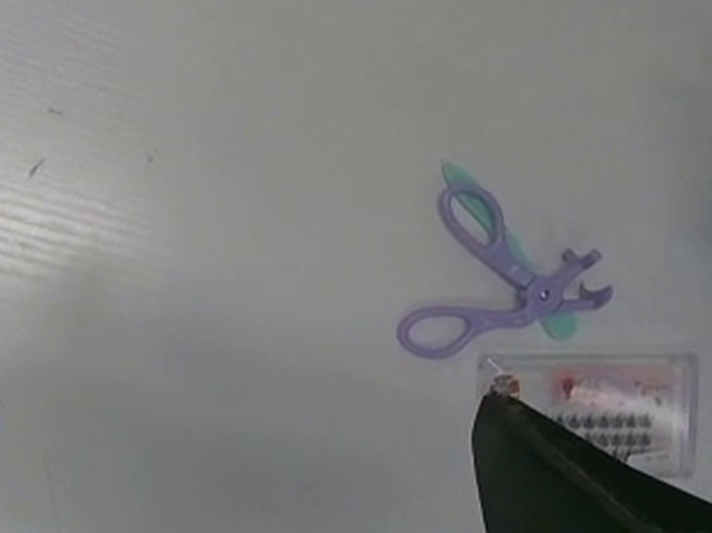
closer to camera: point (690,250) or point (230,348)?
point (230,348)
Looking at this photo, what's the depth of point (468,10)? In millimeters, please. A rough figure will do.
444
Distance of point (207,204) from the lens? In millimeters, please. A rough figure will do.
404
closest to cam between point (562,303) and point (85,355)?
point (85,355)
